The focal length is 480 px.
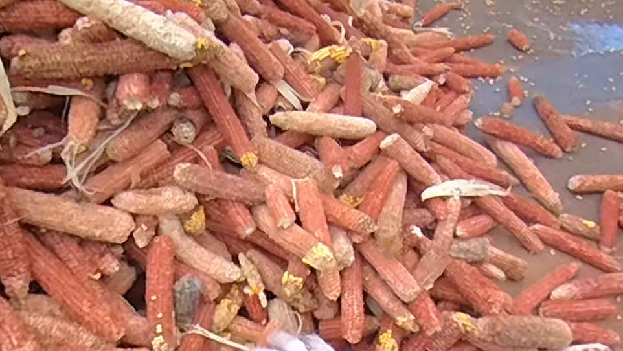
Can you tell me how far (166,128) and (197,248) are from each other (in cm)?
15.3

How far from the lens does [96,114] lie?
514 mm

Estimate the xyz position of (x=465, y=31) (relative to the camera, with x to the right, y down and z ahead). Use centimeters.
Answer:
(41.5, -38.9, 128.6)

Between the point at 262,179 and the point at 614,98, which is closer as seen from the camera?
the point at 262,179

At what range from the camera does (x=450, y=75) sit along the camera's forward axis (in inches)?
39.09

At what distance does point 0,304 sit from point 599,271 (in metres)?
0.82

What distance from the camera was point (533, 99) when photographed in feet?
3.48

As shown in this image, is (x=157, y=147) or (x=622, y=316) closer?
(x=157, y=147)

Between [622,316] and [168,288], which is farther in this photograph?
[622,316]

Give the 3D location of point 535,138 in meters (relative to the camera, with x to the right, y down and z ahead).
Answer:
(0.437, -0.071, 0.929)

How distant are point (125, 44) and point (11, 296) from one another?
282 millimetres

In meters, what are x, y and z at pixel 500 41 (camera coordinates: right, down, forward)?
(0.502, -0.356, 1.267)

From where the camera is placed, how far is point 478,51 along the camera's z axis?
125.6 cm

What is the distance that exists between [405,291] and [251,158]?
0.817ft

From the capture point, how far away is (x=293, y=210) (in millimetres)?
569

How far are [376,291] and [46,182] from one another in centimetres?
40.9

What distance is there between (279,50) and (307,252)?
0.34 metres

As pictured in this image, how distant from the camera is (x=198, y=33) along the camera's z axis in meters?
0.56

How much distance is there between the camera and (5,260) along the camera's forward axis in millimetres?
473

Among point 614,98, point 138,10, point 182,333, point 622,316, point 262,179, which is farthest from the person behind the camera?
point 614,98

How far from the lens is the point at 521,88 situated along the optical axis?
1112 millimetres

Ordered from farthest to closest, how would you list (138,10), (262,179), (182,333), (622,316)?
(622,316), (262,179), (182,333), (138,10)

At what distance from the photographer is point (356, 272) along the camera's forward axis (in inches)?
23.88
